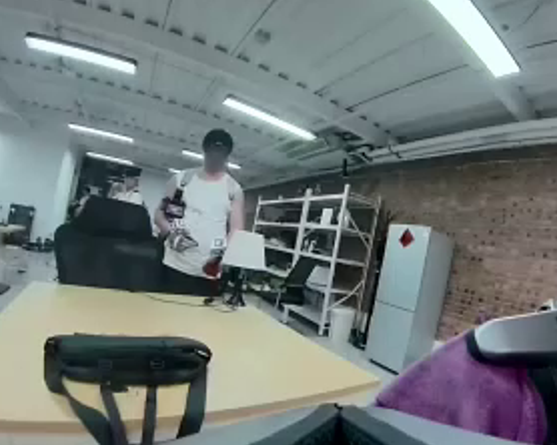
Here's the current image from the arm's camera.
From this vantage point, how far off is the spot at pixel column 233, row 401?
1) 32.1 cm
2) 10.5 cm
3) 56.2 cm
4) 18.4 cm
3) 56.2 cm
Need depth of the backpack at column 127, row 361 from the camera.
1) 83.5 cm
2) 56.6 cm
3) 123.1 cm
2) 56.6 cm
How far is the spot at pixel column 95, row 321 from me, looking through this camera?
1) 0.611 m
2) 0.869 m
2) 0.869 m
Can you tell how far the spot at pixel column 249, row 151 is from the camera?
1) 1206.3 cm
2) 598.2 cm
2) 598.2 cm
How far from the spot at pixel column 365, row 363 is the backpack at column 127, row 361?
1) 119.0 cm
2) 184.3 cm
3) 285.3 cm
3) 285.3 cm
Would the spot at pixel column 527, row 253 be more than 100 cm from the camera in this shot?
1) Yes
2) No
1) Yes
